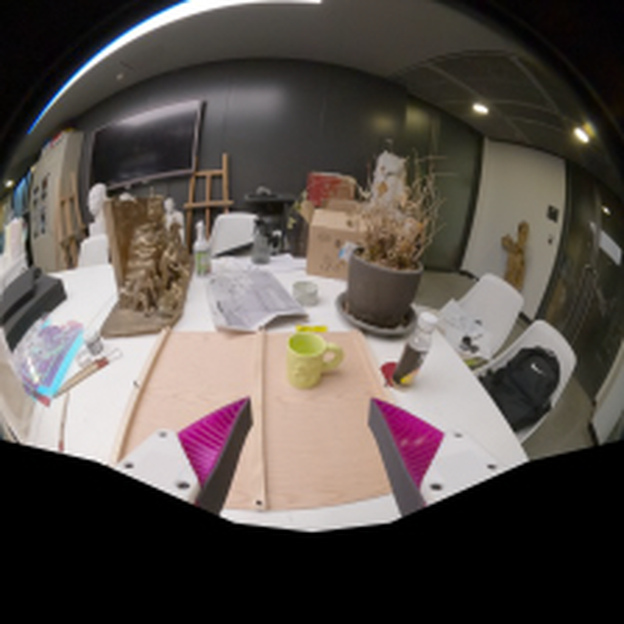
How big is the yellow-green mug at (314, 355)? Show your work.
Physical span ≈ 10.7 cm
Edge pixels: (314, 335), (314, 385)
Apparent span = 385 − 335 = 50 px
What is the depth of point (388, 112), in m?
2.059
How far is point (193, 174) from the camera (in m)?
1.960
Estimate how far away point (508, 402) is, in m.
0.705
